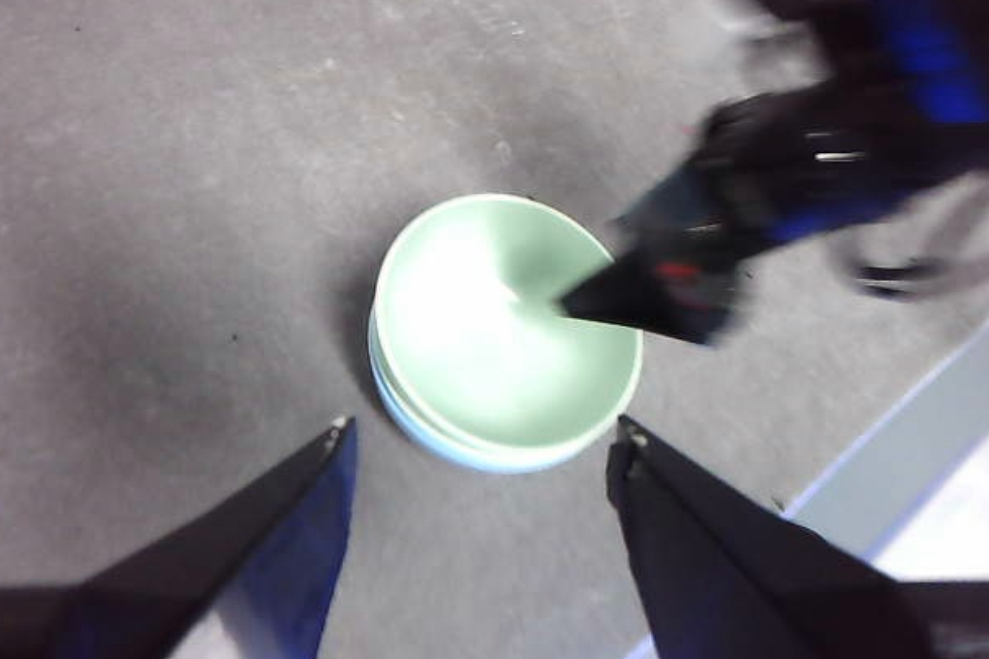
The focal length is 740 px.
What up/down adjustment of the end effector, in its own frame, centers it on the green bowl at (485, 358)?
down 11.0 centimeters
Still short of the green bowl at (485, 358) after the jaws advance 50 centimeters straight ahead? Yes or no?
no
